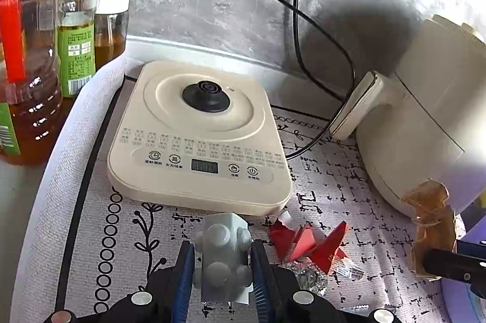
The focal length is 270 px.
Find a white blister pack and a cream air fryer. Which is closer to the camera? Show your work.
White blister pack: at (222, 263), depth ≈ 11.1 cm
Cream air fryer: at (439, 119), depth ≈ 22.3 cm
Depths: 11.1 < 22.3
Answer: white blister pack
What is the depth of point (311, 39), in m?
0.337
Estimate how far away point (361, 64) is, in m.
0.366
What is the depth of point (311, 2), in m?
0.293
